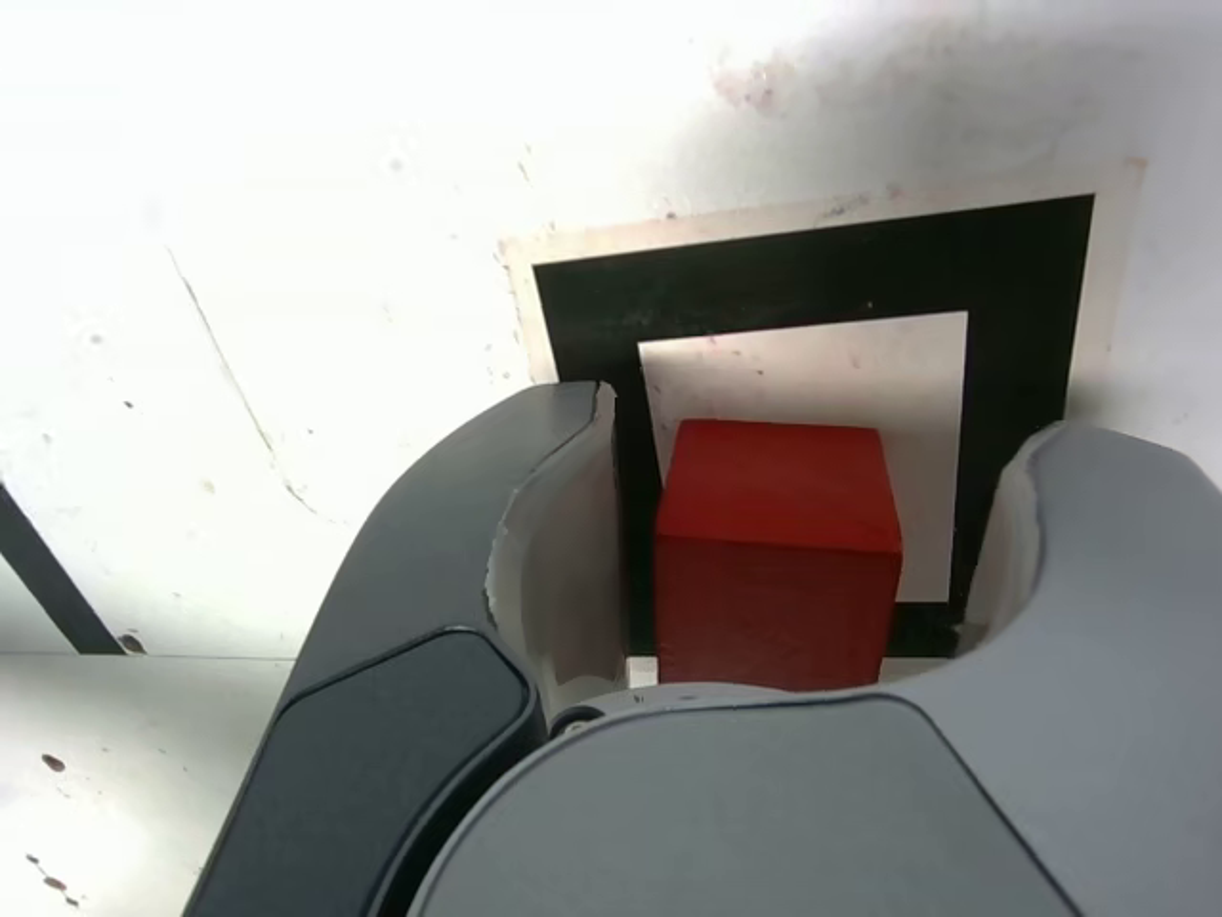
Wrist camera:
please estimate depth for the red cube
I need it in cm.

12.1 cm.

